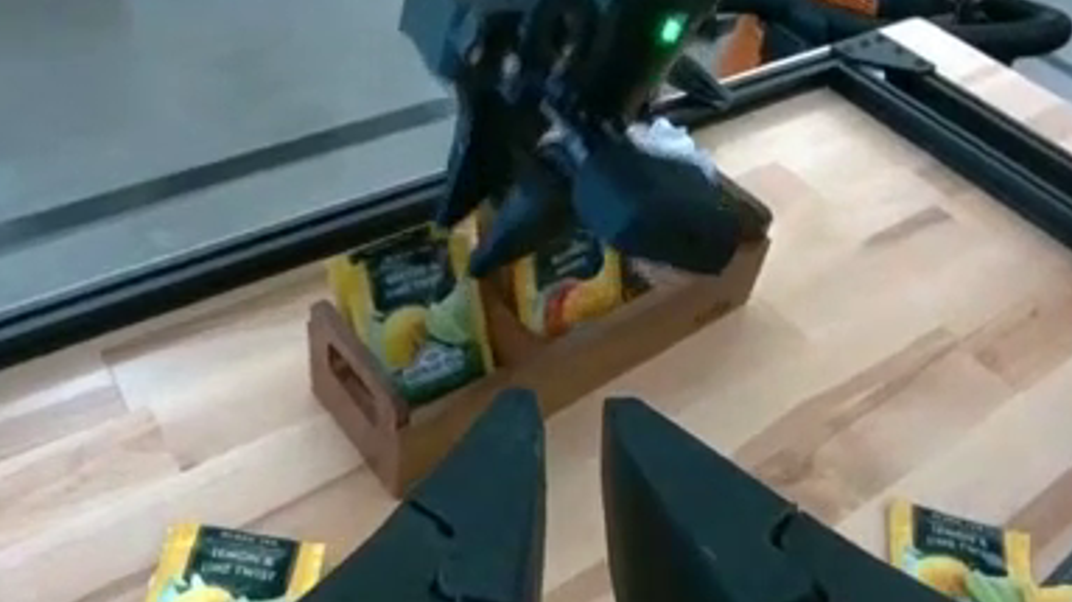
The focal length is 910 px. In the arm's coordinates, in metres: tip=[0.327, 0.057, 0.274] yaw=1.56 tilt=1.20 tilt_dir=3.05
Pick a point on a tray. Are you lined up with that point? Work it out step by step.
Tray: at (435, 421)
Going straight down, the gripper lands: below the picture
Gap right in the picture ≈ 0.005 m
Gap up in the picture ≈ 0.182 m
Picture right, in the arm's axes = (cos(yaw), sin(yaw)) = (cos(1.56), sin(1.56)) = (0.011, 1.000)
Picture up, in the arm's axes = (-sin(yaw), cos(yaw)) = (-1.000, 0.011)
Move = gap right × picture right + gap up × picture up = 0.005 × (0.011, 1.000) + 0.182 × (-1.000, 0.011) = (-0.182, 0.007) m
Target = tip + move = (0.327, 0.057) + (-0.182, 0.007) = (0.145, 0.064) m
Length of the move = √((-0.182)² + 0.007²) = 0.182 m
Lined up (within 0.02 m)? 0.182 ≥ 0.02, so no
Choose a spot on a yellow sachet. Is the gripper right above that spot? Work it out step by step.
Yellow sachet: at (396, 309)
Going straight down, the gripper lands: below the picture
Gap right in the picture ≈ -0.018 m
Gap up in the picture ≈ 0.236 m
Picture right, in the arm's axes = (cos(yaw), sin(yaw)) = (cos(1.56), sin(1.56)) = (0.011, 1.000)
Picture up, in the arm's axes = (-sin(yaw), cos(yaw)) = (-1.000, 0.011)
Move = gap right × picture right + gap up × picture up = -0.018 × (0.011, 1.000) + 0.236 × (-1.000, 0.011) = (-0.236, -0.015) m
Target = tip + move = (0.327, 0.057) + (-0.236, -0.015) = (0.091, 0.042) m
Length of the move = √((-0.236)² + (-0.015)²) = 0.236 m
Lined up (within 0.02 m)? 0.236 ≥ 0.02, so no
